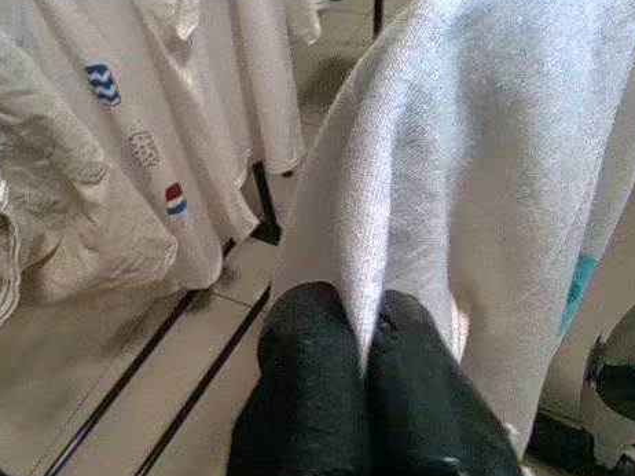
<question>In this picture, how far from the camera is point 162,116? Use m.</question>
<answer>0.684 m</answer>
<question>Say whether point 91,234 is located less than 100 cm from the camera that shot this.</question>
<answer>yes</answer>
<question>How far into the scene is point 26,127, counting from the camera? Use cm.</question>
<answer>47.9 cm</answer>
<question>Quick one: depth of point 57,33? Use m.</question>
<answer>0.569 m</answer>
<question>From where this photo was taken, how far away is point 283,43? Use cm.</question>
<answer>79.4 cm</answer>
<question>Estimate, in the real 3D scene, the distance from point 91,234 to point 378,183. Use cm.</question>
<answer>57.7 cm</answer>
